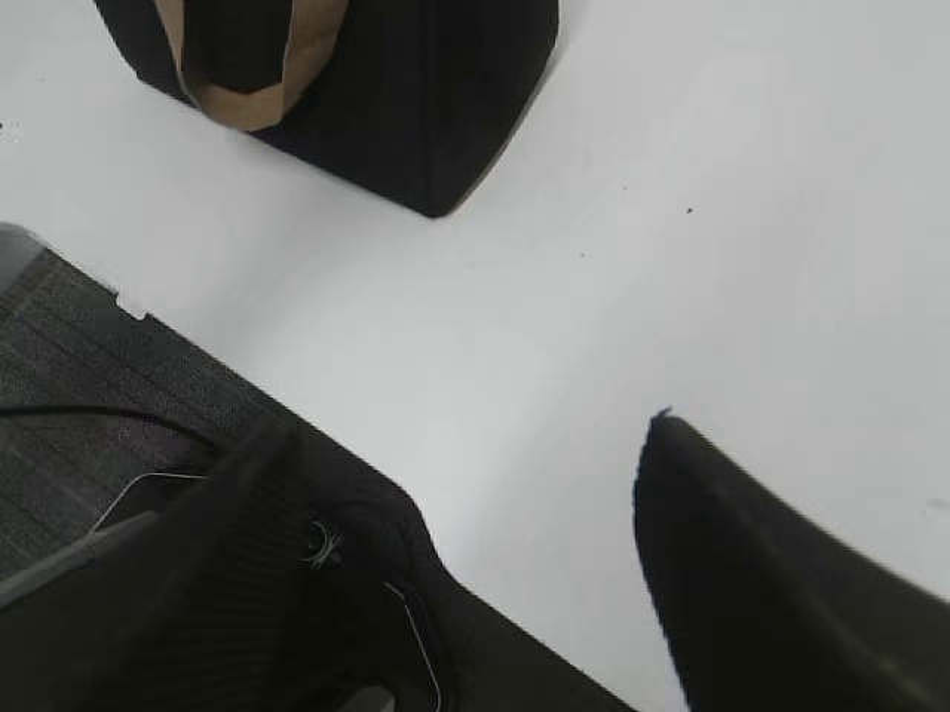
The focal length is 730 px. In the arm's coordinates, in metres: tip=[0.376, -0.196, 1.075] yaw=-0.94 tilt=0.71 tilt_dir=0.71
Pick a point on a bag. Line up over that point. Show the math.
Bag: at (413, 107)
Spot straight below the gripper: (497, 519)
Error right in the image: about -0.039 m
Error up in the image: about 0.207 m
Image right, in the arm's axes = (cos(yaw), sin(yaw)) = (cos(-0.94), sin(-0.94)) = (0.590, -0.808)
Image up, in the arm's axes = (-sin(yaw), cos(yaw)) = (0.808, 0.590)
Move = error right * image right + error up * image up = -0.039 * (0.590, -0.808) + 0.207 * (0.808, 0.590) = (0.144, 0.154) m
Goal = tip + move = (0.376, -0.196) + (0.144, 0.154) = (0.520, -0.042) m
Distance to move = sqrt(0.144^2 + 0.154^2) = 0.211 m
Lined up to begin with (within 0.02 m)? 0.211 >= 0.02, so no
